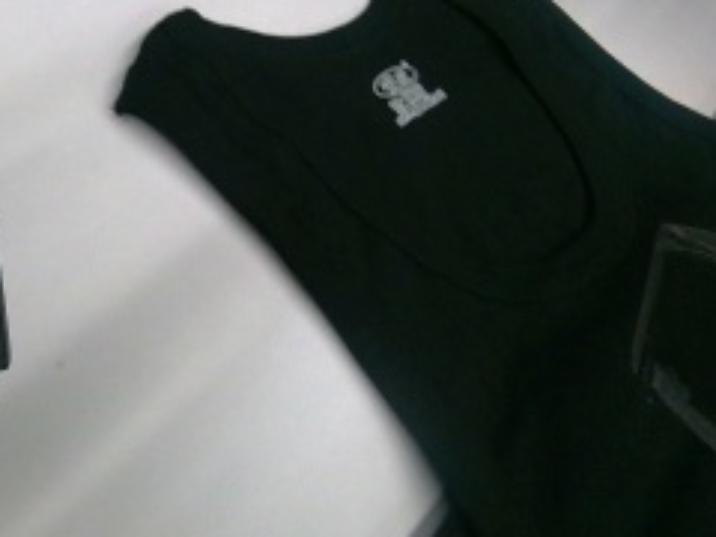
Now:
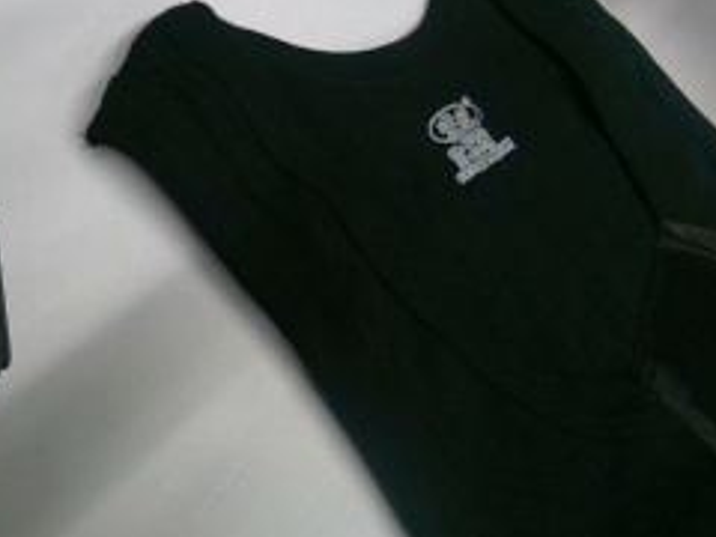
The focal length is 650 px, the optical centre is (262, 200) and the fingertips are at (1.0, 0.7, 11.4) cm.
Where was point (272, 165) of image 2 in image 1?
[251, 121]
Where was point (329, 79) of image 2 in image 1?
[292, 56]
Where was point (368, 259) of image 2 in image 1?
[327, 184]
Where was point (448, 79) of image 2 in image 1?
[389, 48]
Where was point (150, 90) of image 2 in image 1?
[158, 74]
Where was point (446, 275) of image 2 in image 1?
[389, 193]
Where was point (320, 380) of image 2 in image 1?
[306, 282]
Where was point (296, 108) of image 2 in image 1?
[267, 79]
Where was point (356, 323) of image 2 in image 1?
[320, 231]
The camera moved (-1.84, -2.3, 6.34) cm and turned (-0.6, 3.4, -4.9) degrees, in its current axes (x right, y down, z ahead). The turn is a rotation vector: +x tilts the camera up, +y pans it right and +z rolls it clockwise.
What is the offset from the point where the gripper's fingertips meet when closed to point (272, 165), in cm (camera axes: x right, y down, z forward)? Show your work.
In image 1: (251, 121)
Lens distortion: small
With the camera's turn undone = (251, 121) rotated by (0.6, -3.4, 4.9) degrees = (219, 112)
Parallax in x = 219 - 272 = -53 px
Pixels from centre = 219 - 262 = -43 px
Depth = (focal length * move right - pixels from centre * move ahead) / parallax = (650 * (-1.84) - (-43) * 6.34) / (-53) = (-1196 - (-272.62)) / (-53) = -923.38 / (-53) = 17.4 cm
Right of the camera = (x - centre x) * depth / focal length = (272 - 262) * 17.4 / 650 = 0.3 cm
Down from the camera = (y - centre y) * depth / focal length = (165 - 200) * 17.4 / 650 = -0.9 cm
From the fingertips = (right, down, depth) - fingertips = (0.3, -0.9, 17.4) - (1.0, 0.7, 11.4) = (-0.7, -1.6, 6.0) cm
Would the fingertips close on that exact spot? no
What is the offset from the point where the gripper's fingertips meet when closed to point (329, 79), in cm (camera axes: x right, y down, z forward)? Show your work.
In image 1: (292, 56)
Lens distortion: small
With the camera's turn undone = (292, 56) rotated by (0.6, -3.4, 4.9) degrees = (266, 51)
Parallax in x = 266 - 329 = -63 px
Pixels from centre = 266 - 262 = 4 px
Depth = (focal length * move right - pixels from centre * move ahead) / parallax = (650 * (-1.84) - 4 * 6.34) / (-63) = (-1196 - 25.36) / (-63) = -1221.36 / (-63) = 19.4 cm
Right of the camera = (x - centre x) * depth / focal length = (329 - 262) * 19.4 / 650 = 2.0 cm
Down from the camera = (y - centre y) * depth / focal length = (79 - 200) * 19.4 / 650 = -3.6 cm
From the fingertips = (right, down, depth) - fingertips = (2.0, -3.6, 19.4) - (1.0, 0.7, 11.4) = (1.0, -4.3, 8.0) cm
Would the fingertips close on that exact spot? no
